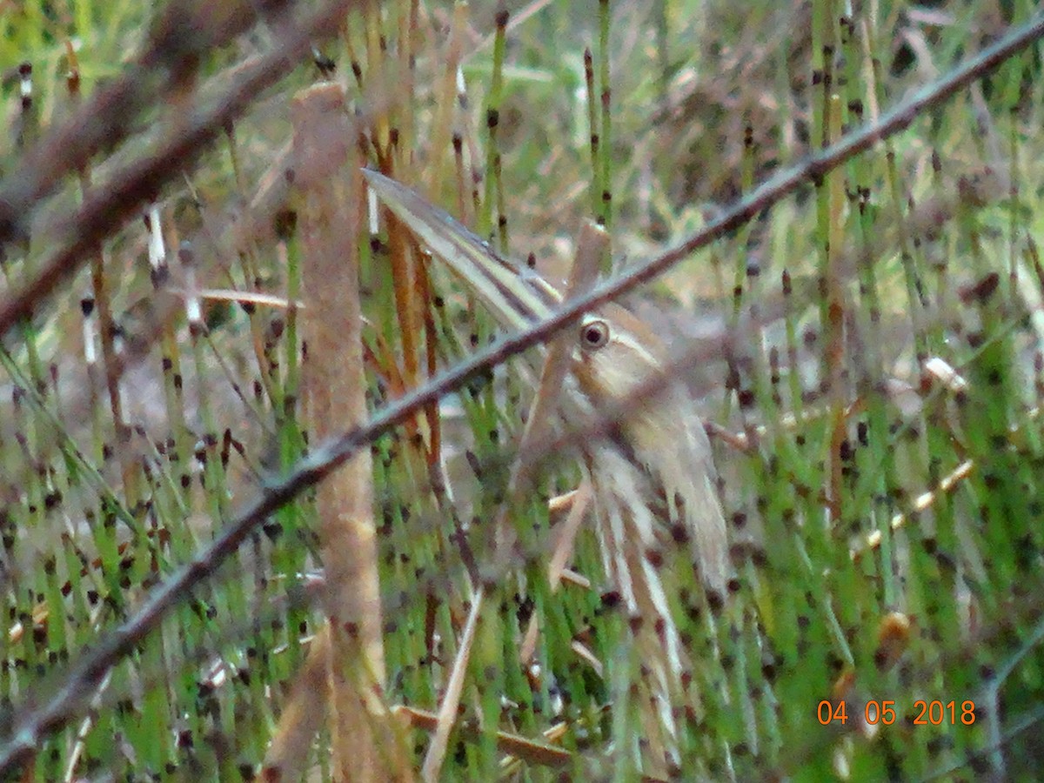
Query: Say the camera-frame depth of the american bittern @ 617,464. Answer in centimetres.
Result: 70.8
